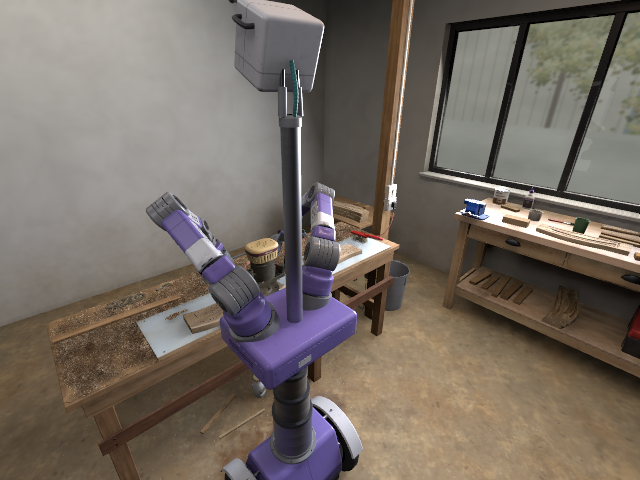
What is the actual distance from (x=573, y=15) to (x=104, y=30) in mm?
3338

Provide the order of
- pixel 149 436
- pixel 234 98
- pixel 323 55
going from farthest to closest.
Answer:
pixel 323 55
pixel 234 98
pixel 149 436

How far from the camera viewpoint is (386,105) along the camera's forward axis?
2.020m

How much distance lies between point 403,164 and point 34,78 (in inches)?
122.44

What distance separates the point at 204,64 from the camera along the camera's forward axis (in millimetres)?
2935

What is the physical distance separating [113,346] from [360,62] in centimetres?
342.2

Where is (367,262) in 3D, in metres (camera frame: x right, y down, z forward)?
(0.300, 0.142, 2.038)

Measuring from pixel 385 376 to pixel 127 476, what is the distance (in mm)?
1482

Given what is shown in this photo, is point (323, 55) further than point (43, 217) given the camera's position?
Yes

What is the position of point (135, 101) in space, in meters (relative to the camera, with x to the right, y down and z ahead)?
(-1.524, -1.144, 2.670)

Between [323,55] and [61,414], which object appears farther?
[323,55]

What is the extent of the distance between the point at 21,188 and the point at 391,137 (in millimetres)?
2677

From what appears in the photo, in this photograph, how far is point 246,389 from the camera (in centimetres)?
204.7

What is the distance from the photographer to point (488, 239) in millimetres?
2412

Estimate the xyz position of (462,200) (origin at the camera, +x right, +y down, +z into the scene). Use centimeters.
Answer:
(134.8, -37.4, 305.7)

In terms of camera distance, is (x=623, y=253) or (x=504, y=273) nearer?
(x=623, y=253)

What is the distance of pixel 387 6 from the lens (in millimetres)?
3075

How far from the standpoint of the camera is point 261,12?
67.2cm

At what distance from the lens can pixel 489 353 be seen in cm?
235.9

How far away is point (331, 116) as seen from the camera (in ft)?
13.082

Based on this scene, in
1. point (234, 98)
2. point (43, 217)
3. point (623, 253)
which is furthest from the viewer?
point (234, 98)

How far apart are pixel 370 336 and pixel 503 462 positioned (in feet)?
3.547

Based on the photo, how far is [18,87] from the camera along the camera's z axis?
7.194 ft
